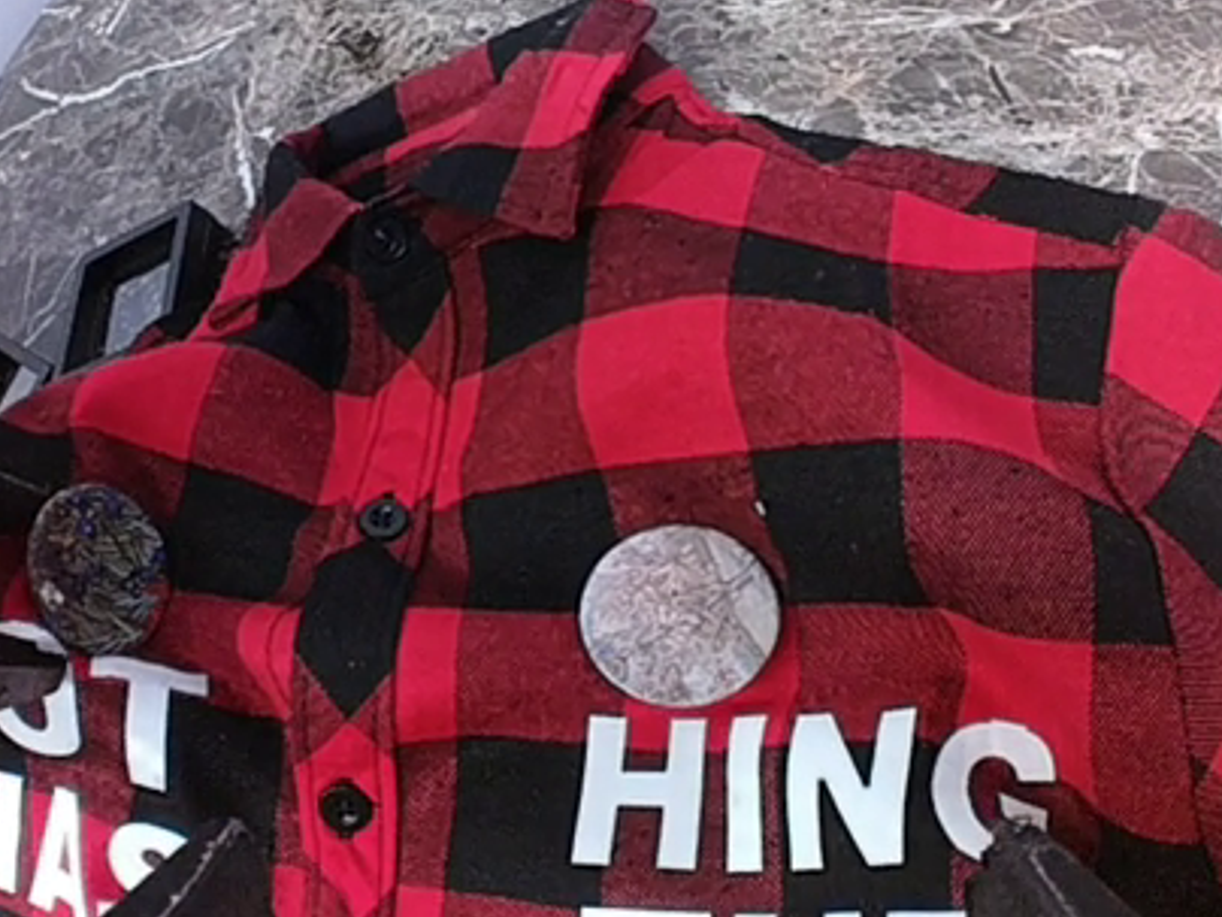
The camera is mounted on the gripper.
> If a line-scan sensor read this frame column by column starting from the left edge, which would it capture first, the pale grey disc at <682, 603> or the small dark button at <343, 806>?
the small dark button
> If I want to set a napkin beside the small dark button at <343, 806> on the side facing the pale grey disc, which side of the small dark button at <343, 806> is that in the image, right or left?
right
> If this photo were rotated 180 degrees, which would then sit nearer the top edge, the small dark button at <343, 806> or the pale grey disc?
the small dark button
